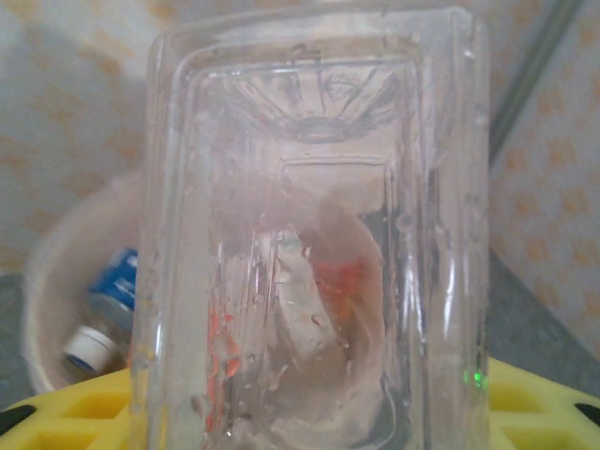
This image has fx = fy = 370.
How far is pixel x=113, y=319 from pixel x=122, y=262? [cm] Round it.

5 cm

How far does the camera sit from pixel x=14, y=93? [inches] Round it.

17 in

